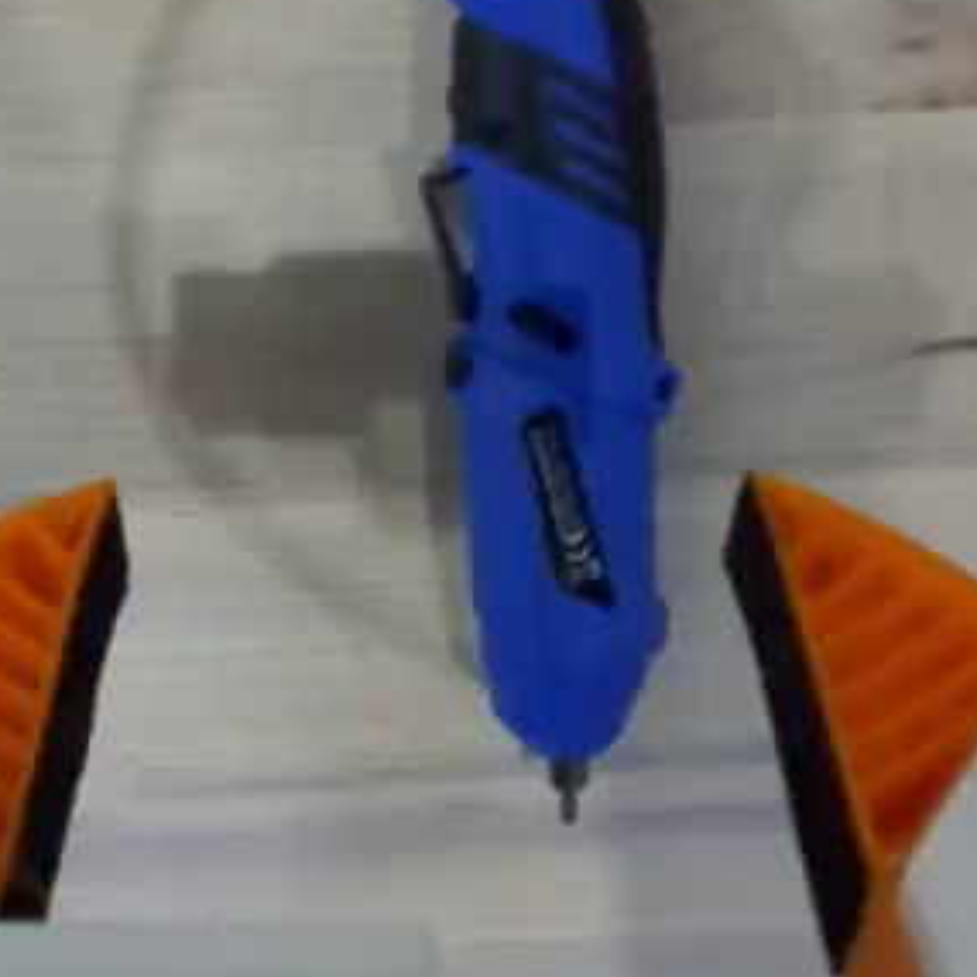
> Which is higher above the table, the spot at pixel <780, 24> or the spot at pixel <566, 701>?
The spot at pixel <566, 701>.
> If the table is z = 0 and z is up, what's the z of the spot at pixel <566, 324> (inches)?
1.5 inches.
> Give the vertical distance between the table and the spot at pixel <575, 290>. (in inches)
1.5 inches.
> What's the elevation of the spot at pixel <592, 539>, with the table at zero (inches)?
1.8 inches.
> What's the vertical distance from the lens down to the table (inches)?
12.4 inches.
